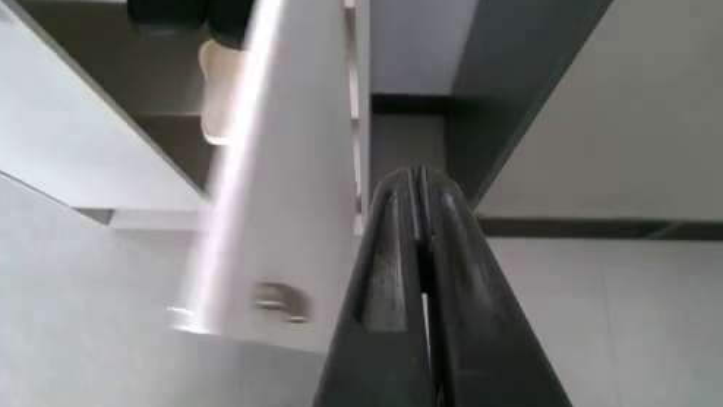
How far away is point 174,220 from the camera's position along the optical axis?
0.998 metres

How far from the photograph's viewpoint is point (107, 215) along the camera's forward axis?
3.296 feet

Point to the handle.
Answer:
[283,299]

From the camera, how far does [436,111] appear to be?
3.631ft

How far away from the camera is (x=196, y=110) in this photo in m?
0.662
